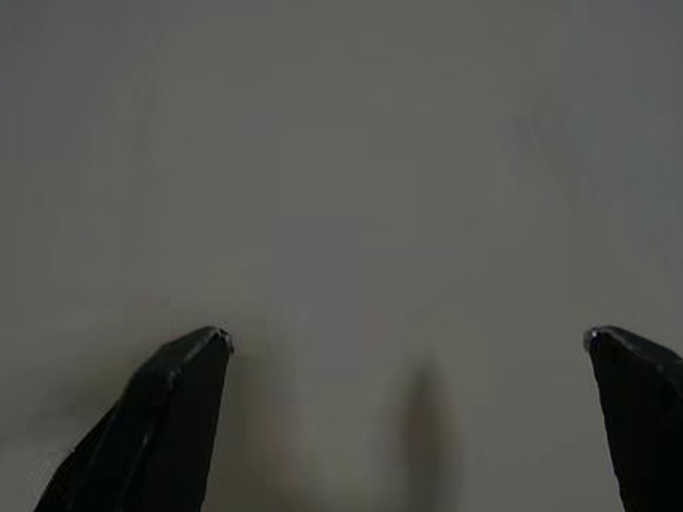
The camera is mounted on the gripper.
(1) From the camera, how far is pixel (211, 424)? Use centimetres.
Solution: 10 cm
(2) Please report the distance between the lens and pixel (461, 370). Use centimetres.
Solution: 21 cm
(3) Need to know the nearer one: pixel (209, 366) or pixel (458, 511).
Solution: pixel (209, 366)
(4) What's the depth of pixel (597, 188) in this frame? Use centimetres.
Solution: 24 cm
(5) How far is pixel (183, 415) from me, looking through this camera? Use centimetres.
Solution: 8 cm
